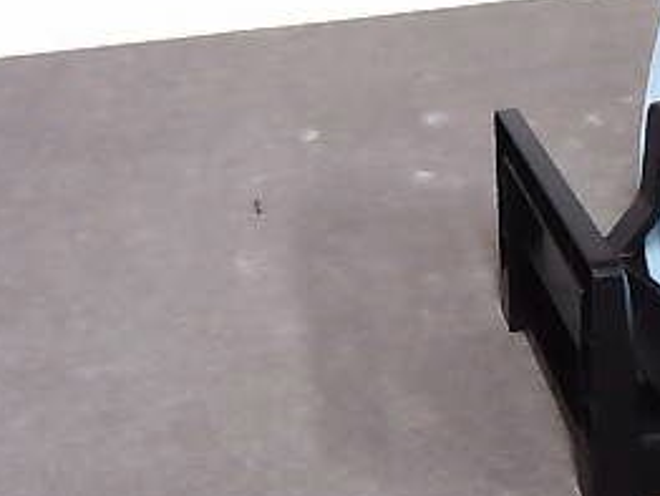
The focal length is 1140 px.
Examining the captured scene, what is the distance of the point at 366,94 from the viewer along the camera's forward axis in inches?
24.81

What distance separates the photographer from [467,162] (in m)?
0.54

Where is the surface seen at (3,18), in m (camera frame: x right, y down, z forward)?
(-0.200, -0.140, 0.757)

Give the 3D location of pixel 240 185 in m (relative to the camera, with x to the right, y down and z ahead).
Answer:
(-0.041, -0.028, 0.541)

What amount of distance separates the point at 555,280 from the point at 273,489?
0.340 ft

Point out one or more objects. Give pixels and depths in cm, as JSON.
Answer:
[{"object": "rack", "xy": [631, 358], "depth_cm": 29.0}]

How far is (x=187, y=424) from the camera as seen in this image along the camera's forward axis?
37.3 cm

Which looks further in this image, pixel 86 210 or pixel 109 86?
pixel 109 86

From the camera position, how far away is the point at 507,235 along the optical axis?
15.71 inches

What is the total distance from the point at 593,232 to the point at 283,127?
318 mm

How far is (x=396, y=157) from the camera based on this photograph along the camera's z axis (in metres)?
0.55

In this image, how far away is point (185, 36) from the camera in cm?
77.0

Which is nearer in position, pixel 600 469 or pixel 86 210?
pixel 600 469

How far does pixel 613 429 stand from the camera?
0.976ft

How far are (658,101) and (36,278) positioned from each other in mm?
255

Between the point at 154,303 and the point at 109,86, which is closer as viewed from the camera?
the point at 154,303

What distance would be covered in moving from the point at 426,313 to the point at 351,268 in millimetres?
49

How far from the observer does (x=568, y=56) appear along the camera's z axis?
649 mm
